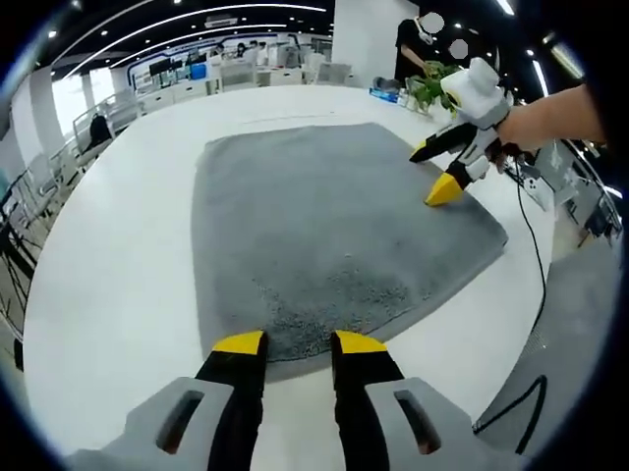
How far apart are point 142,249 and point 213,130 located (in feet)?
1.013

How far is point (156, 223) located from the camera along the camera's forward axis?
0.181 meters

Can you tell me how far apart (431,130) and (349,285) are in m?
0.626

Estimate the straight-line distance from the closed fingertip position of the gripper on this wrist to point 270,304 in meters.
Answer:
0.026

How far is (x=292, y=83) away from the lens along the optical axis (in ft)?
6.904

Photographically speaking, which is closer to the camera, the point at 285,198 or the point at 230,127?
the point at 285,198

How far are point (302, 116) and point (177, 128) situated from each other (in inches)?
12.60

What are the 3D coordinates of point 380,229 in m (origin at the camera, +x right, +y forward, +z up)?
(0.070, 0.191, 0.009)

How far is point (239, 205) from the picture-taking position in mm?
202

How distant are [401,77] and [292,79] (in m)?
1.464

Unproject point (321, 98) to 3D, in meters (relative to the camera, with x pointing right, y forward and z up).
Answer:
(0.051, 0.604, 0.487)

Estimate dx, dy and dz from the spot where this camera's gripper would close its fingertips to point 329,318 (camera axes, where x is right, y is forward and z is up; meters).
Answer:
(0.018, 0.007, -0.003)

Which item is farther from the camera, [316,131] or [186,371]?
[316,131]

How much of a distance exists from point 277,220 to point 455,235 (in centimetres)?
19.5

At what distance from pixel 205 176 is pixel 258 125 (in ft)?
0.677

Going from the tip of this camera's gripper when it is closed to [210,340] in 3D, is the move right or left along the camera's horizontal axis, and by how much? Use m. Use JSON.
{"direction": "left", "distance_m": 0.062}

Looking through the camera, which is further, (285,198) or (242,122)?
(242,122)

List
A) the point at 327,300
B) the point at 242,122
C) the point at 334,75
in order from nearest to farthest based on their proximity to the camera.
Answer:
the point at 327,300 → the point at 242,122 → the point at 334,75

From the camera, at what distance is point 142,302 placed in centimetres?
12.5

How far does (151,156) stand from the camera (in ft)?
0.963

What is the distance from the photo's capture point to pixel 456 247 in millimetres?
181

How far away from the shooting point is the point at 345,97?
26.02 inches

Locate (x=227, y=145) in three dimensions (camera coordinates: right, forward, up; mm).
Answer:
(-131, 300, 153)

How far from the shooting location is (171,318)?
122mm

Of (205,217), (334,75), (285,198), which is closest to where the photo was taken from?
(205,217)

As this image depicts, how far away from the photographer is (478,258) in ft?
0.568

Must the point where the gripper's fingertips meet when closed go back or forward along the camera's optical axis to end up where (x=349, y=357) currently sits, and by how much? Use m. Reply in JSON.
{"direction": "back", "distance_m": 0.044}
